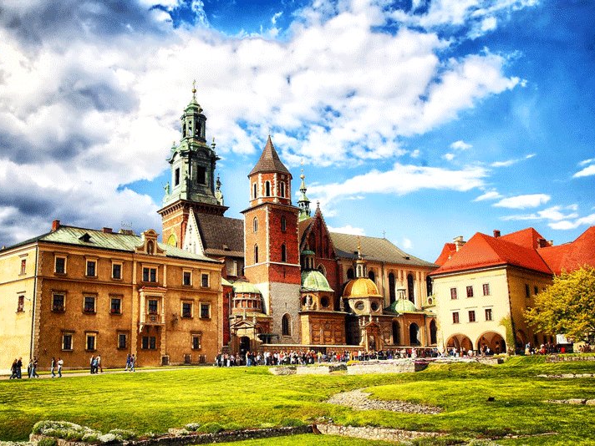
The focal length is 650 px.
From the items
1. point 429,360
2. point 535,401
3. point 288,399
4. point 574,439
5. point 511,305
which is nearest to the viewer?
point 574,439

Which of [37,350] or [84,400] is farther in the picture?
[37,350]

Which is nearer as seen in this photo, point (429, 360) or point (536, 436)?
point (536, 436)

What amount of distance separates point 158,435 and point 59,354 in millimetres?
33339

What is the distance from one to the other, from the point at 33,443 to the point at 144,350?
119 ft

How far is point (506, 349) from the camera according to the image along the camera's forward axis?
206 feet

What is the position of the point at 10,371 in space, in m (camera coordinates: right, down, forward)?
(-22.40, 11.58, 50.23)

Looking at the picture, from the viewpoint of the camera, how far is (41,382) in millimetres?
36555

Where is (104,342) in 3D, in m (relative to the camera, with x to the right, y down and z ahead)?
(-16.03, 9.87, 53.47)

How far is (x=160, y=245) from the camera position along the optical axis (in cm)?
6022

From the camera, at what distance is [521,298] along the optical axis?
66.2 metres

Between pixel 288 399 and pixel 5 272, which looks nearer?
pixel 288 399

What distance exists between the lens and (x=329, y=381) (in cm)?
3720

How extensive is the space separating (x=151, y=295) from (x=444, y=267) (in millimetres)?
31765

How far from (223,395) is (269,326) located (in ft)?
149

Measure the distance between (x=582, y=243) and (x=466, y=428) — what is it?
61602mm

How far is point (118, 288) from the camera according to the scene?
181 ft

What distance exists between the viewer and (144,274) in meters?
57.2

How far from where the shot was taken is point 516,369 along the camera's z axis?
126ft

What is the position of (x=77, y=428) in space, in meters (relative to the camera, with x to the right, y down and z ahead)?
(-7.15, 6.67, 20.95)

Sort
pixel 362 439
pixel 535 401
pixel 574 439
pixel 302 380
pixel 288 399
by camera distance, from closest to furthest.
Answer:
pixel 574 439
pixel 362 439
pixel 535 401
pixel 288 399
pixel 302 380

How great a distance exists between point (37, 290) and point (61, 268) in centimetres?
278

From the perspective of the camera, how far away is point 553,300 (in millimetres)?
58203
